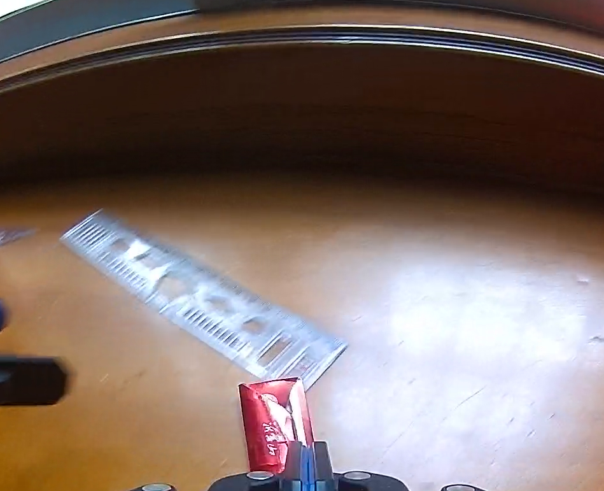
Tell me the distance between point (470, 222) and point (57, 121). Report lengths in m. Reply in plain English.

It comes to 0.326 m.

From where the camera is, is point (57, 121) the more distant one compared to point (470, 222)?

Yes.

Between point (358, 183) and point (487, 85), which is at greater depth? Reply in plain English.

Point (358, 183) is the more distant one.

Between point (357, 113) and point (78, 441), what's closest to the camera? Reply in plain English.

Point (78, 441), I think.

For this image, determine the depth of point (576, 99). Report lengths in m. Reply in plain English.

It's 0.257 m away.

